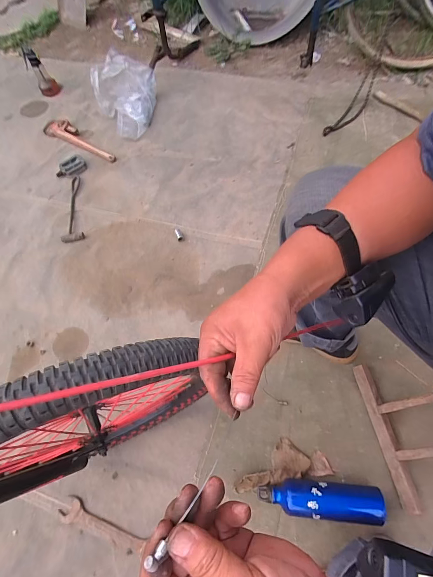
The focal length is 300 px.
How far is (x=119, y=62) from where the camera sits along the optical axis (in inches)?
49.45

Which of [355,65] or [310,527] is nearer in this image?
[310,527]

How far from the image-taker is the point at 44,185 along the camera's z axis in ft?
3.989

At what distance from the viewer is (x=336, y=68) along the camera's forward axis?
4.097 feet

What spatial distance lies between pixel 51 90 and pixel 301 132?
1.117 meters

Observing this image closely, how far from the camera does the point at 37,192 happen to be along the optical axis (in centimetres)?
119.3

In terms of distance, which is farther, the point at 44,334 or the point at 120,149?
the point at 120,149

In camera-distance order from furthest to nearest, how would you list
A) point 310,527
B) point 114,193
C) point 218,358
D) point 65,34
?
point 65,34
point 114,193
point 310,527
point 218,358

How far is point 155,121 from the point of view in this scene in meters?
1.309

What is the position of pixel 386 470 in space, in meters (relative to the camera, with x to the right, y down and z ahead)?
(0.380, 0.409, 0.617)

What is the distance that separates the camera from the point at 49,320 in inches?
35.20

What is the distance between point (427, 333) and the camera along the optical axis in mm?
382

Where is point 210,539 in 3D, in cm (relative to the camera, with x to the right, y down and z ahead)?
(-0.4, 15.7, 16.6)

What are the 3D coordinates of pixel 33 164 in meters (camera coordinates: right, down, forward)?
(-0.759, -0.498, 1.310)

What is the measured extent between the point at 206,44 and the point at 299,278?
1578mm

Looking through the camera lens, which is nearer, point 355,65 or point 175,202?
point 175,202

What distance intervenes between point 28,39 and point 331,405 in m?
2.187

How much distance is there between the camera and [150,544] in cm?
16.5

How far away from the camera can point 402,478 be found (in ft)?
1.920

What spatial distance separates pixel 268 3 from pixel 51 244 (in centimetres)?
132.1

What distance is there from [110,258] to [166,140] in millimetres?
553

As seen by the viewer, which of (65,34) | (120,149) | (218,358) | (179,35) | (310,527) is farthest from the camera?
(65,34)

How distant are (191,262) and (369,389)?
1.991 ft
